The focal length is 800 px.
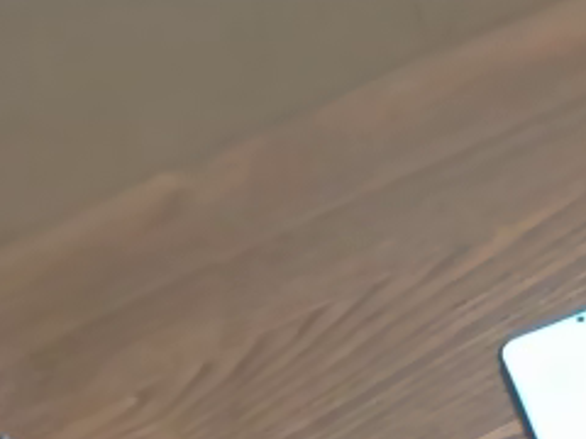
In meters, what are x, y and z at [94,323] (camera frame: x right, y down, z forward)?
(-0.119, 0.062, 0.501)

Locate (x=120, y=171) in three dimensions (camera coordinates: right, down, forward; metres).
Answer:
(-0.134, -0.039, 0.646)

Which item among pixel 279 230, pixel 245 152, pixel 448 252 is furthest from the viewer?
pixel 245 152

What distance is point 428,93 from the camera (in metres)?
0.57

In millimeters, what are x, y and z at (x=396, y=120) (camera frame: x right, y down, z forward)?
(75, -71, 558)

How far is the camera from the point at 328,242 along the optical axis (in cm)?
46.7

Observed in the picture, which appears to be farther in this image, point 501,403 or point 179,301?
point 179,301

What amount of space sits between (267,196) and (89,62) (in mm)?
179

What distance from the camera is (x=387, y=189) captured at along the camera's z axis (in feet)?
1.60

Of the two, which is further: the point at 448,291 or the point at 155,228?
the point at 155,228

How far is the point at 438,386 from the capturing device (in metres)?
0.34

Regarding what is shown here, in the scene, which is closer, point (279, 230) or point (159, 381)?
point (159, 381)

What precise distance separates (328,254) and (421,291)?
0.252 ft

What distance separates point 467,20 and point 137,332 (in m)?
0.35

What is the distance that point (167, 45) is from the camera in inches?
23.77

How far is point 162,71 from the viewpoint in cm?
61.3

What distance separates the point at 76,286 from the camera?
1.798 ft

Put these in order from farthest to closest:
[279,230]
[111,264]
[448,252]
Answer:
[111,264], [279,230], [448,252]

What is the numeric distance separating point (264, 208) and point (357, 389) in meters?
0.20

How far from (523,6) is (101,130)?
1.150 ft

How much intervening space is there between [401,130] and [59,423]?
0.28 m

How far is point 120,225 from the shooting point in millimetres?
598

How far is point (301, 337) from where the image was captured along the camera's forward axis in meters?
0.41
